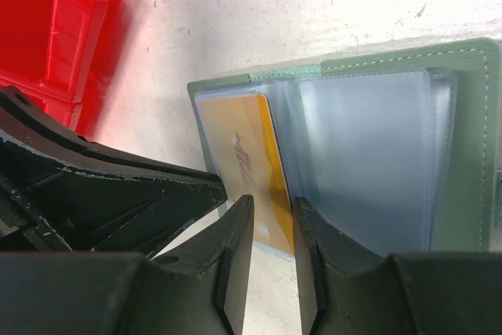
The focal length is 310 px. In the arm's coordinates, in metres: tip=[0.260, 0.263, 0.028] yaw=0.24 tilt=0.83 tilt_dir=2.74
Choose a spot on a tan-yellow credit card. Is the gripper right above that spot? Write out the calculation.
Tan-yellow credit card: at (235, 117)
Spot straight below the gripper: (280, 197)
Error right in the picture ~ -0.028 m
Error up in the picture ~ 0.036 m
Picture right, in the arm's axes = (cos(yaw), sin(yaw)) = (cos(0.24), sin(0.24)) = (0.971, 0.238)
Picture up, in the arm's axes = (-sin(yaw), cos(yaw)) = (-0.238, 0.971)
Move = error right * picture right + error up * picture up = -0.028 * (0.971, 0.238) + 0.036 * (-0.238, 0.971) = (-0.036, 0.028) m
New position = tip + move = (0.260, 0.263) + (-0.036, 0.028) = (0.224, 0.291) m
Distance to move = sqrt((-0.036)**2 + 0.028**2) = 0.046 m
Lined up (within 0.02 m)? 0.046 >= 0.02, so no
